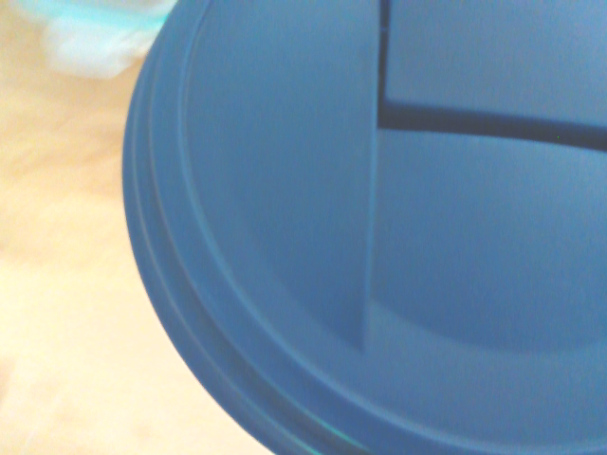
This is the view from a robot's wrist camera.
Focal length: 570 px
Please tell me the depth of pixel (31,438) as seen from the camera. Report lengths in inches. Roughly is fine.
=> 15 inches
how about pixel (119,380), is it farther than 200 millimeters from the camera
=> yes
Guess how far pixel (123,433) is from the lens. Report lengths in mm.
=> 372 millimeters
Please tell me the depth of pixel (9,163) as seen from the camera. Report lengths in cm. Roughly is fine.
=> 41 centimeters
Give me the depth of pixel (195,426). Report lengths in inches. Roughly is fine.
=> 15 inches
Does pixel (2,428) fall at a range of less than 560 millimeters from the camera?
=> yes
